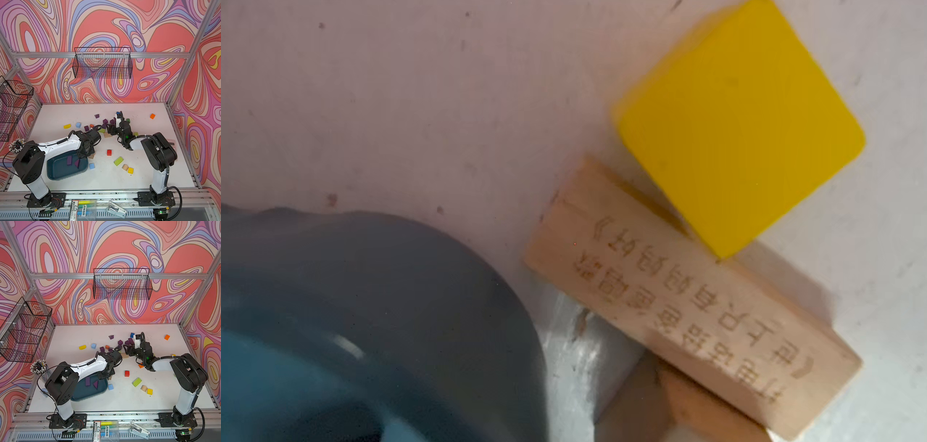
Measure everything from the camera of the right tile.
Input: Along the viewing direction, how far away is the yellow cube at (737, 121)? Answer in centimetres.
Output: 7.9 cm
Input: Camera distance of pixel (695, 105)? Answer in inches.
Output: 3.1 in
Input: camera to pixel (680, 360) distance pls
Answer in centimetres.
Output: 10.8 cm
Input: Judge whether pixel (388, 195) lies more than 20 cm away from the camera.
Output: No
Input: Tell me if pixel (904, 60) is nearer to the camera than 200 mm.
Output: Yes
